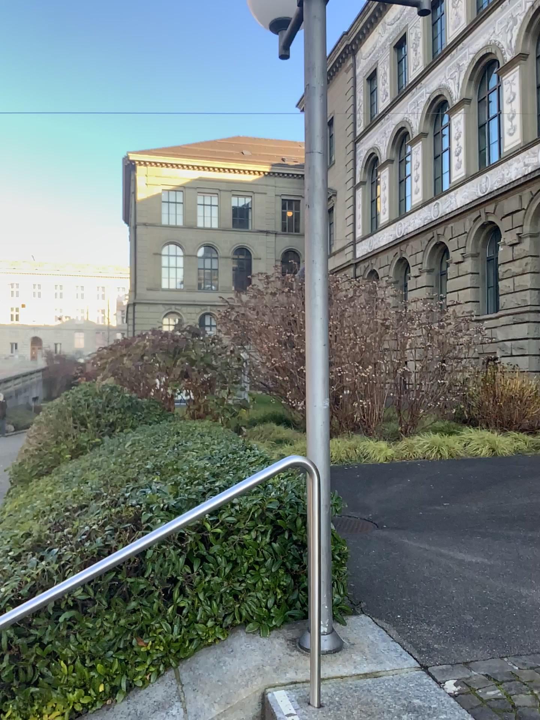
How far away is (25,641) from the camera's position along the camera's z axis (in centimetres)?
293

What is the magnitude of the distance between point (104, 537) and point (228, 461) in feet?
3.37

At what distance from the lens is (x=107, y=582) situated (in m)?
2.99

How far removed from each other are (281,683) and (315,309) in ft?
5.38

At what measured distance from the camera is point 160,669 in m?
2.95

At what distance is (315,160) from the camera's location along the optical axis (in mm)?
2760

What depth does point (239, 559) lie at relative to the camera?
317 cm

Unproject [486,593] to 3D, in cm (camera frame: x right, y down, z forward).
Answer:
(127, 141, 352)

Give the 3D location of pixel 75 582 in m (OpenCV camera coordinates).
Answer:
(-0.73, 0.87, 2.29)

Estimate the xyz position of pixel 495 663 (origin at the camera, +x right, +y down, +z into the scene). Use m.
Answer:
(1.00, 1.37, 2.65)

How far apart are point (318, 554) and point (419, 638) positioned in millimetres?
959

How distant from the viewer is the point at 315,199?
2.80m

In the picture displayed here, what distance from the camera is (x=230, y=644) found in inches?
116

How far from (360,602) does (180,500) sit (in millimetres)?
1182

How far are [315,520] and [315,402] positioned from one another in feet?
2.10

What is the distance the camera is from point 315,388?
9.37ft

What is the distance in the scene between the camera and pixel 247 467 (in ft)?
13.0
